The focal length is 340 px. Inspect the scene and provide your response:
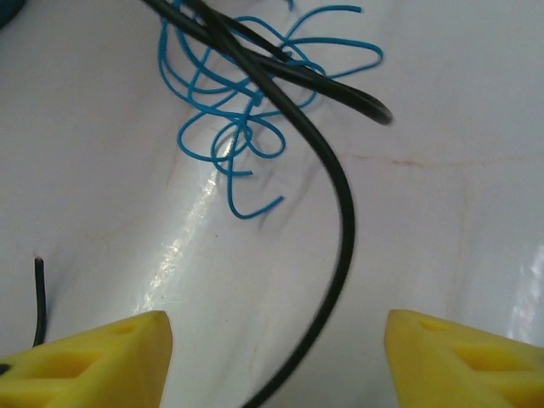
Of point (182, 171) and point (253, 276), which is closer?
point (253, 276)

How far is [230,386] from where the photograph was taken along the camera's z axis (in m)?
0.125

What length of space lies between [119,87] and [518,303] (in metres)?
0.214

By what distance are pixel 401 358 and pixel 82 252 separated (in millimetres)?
142

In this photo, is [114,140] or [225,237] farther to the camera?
[114,140]

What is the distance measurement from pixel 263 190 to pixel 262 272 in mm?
36

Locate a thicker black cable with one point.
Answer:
[344,221]

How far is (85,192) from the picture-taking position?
167mm

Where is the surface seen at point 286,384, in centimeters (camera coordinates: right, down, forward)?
(0.5, 6.6, 12.1)

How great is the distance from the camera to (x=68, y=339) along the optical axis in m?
0.074

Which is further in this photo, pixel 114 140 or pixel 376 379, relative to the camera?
pixel 114 140

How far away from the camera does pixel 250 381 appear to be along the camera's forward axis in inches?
4.88

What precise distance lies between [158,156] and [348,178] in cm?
9.4

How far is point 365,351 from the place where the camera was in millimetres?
121

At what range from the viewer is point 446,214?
13.3 cm

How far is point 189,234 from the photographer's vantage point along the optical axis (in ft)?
0.490

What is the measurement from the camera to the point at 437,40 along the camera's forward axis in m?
0.163

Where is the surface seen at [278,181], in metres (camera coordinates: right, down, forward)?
(0.003, -0.010, 0.151)
